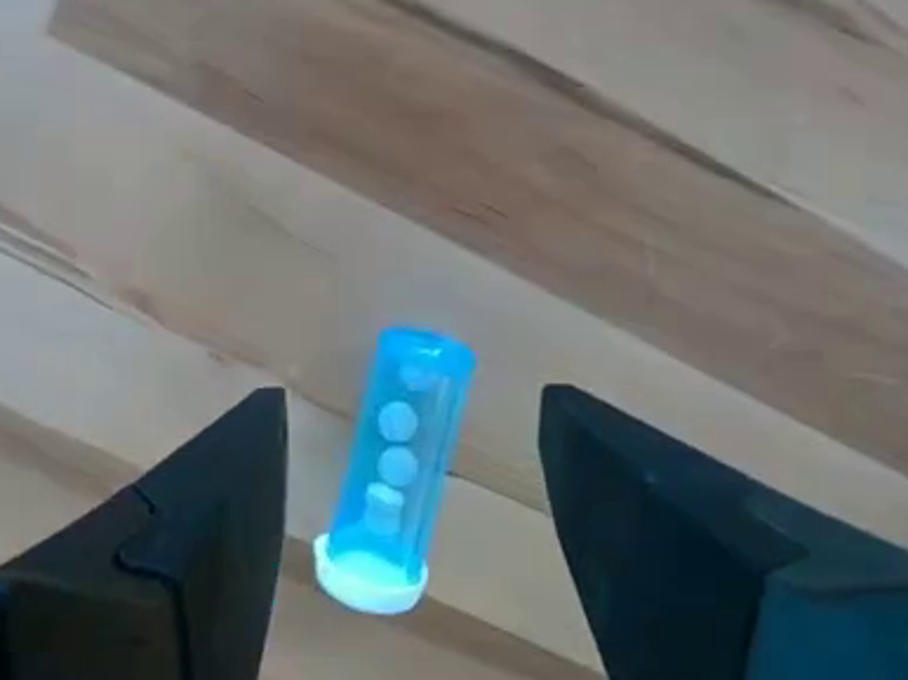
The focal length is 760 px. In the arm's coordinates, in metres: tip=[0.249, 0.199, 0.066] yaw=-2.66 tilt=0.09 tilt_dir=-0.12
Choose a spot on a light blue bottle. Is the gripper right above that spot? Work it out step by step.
Light blue bottle: at (372, 547)
Going straight down, the gripper lands at: (420, 268)
Error right in the image ~ -0.009 m
Error up in the image ~ -0.061 m
Image right, in the arm's axes = (cos(yaw), sin(yaw)) = (cos(-2.66), sin(-2.66)) = (-0.886, -0.463)
Image up, in the arm's axes = (-sin(yaw), cos(yaw)) = (0.463, -0.886)
Move = error right * image right + error up * image up = -0.009 * (-0.886, -0.463) + (-0.061) * (0.463, -0.886) = (-0.020, 0.058) m
New position = tip + move = (0.249, 0.199) + (-0.020, 0.058) = (0.229, 0.257) m
Length of the move = sqrt((-0.020)**2 + 0.058**2) = 0.061 m
Lined up (within 0.02 m)? 0.061 >= 0.02, so no
